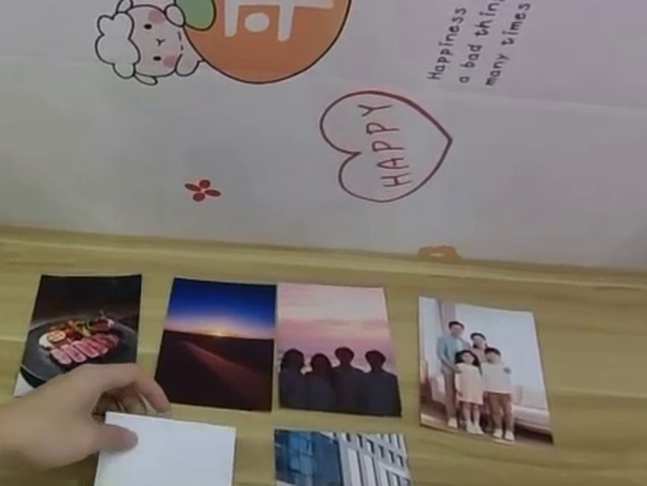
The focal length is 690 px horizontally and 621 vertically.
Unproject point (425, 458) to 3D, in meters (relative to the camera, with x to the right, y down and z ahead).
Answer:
(0.075, 0.185, 0.577)

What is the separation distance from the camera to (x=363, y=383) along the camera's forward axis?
62.3 centimetres

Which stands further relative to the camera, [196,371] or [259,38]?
[196,371]

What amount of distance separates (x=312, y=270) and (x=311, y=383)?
0.477 ft

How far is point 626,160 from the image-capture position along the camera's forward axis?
2.122 ft

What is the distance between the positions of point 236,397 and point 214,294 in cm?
12.6

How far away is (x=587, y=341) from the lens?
2.297 feet

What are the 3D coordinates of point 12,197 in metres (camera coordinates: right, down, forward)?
(-0.313, -0.050, 0.657)

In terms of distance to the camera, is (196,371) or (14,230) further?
(14,230)

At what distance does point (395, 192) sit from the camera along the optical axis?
67.4 cm

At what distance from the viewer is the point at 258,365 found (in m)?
0.614

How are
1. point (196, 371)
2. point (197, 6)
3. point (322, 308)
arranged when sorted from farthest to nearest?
point (322, 308) > point (196, 371) > point (197, 6)

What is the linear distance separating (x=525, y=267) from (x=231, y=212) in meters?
0.307

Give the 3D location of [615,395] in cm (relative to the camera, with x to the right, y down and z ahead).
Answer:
(23.5, 14.0, 65.3)

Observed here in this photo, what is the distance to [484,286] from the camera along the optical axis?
2.433 ft

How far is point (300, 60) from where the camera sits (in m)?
0.556

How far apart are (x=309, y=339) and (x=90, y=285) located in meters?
0.220

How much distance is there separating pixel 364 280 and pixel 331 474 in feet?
0.743

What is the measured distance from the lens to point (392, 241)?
28.88 inches

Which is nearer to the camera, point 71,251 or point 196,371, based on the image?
point 196,371

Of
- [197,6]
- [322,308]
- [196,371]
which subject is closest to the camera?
[197,6]

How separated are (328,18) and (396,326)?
1.040 feet

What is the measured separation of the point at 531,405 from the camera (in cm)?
63.3
